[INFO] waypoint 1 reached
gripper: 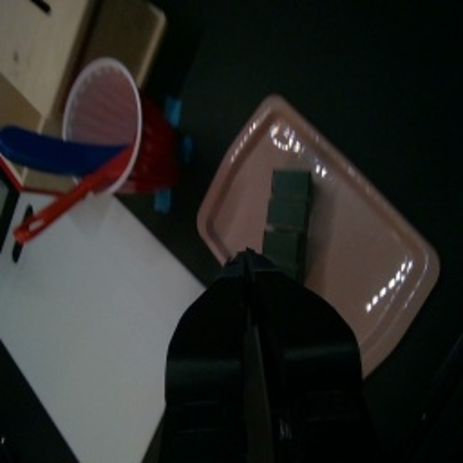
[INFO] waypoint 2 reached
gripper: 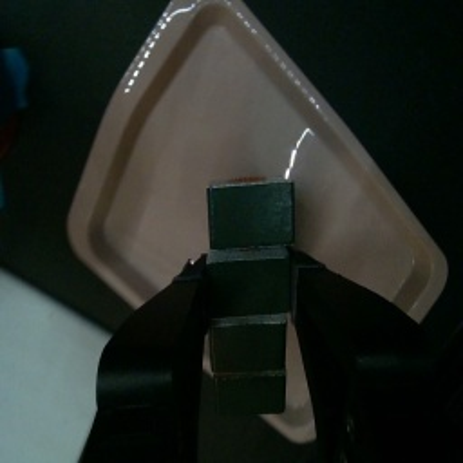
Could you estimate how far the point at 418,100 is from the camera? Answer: 18.1 cm
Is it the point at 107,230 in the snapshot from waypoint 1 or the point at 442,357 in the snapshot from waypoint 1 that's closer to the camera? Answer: The point at 442,357 in the snapshot from waypoint 1
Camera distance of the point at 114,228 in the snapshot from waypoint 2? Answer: 20.5 cm
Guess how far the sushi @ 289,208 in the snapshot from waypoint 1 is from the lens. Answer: 25.6 cm
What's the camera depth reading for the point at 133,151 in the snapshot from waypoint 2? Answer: 19.1 cm
